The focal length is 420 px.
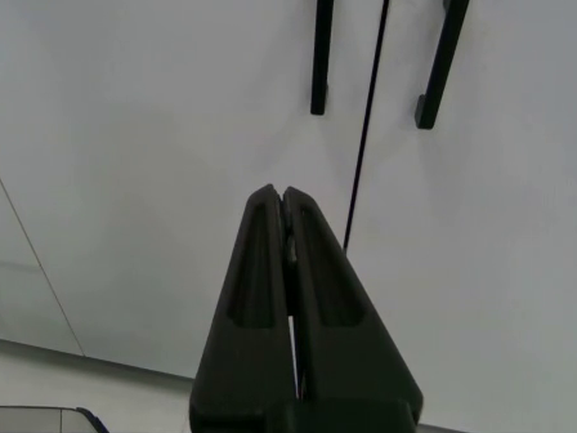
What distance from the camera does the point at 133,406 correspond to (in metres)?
0.71

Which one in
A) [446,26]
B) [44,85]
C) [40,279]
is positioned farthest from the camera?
[40,279]

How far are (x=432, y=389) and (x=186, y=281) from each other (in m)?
0.34

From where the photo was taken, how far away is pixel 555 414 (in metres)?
0.55

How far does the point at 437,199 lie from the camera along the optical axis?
36.6 cm

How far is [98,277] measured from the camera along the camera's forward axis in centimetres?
52.4

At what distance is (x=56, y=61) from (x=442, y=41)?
291mm

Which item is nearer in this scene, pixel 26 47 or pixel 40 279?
pixel 26 47

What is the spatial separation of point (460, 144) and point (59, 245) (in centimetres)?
44.9

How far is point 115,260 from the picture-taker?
49.5cm

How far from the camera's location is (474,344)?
486 mm

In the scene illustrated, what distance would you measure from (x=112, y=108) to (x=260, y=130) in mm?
131

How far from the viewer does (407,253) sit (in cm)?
41.2

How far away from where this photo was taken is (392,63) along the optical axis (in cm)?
29.6

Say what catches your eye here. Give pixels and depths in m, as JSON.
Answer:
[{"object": "white cabinet doors", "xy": [164, 121], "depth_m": 0.352}]

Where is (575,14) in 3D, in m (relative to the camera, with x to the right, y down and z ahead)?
(0.170, -0.121, 0.264)

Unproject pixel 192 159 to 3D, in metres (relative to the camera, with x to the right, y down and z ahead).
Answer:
(-0.087, -0.052, 0.376)
